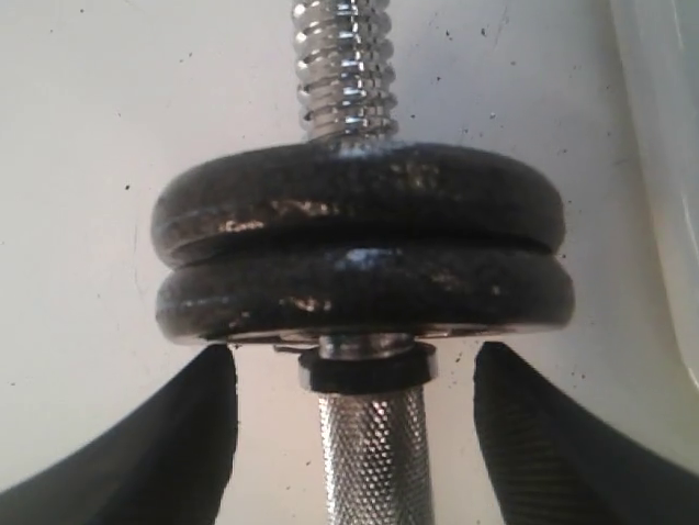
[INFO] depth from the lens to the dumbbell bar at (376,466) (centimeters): 10
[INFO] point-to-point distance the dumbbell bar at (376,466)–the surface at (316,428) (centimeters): 8
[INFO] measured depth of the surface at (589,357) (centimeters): 16
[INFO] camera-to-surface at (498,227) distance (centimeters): 9
